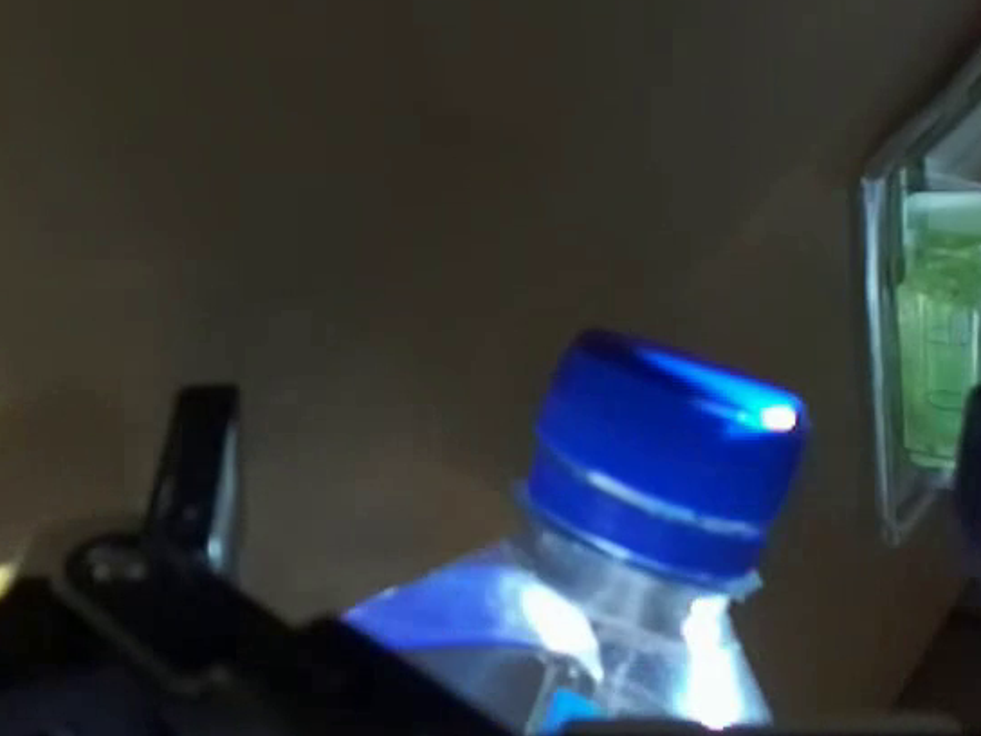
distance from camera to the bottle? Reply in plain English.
It's 159 millimeters away.

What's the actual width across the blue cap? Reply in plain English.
30 millimeters

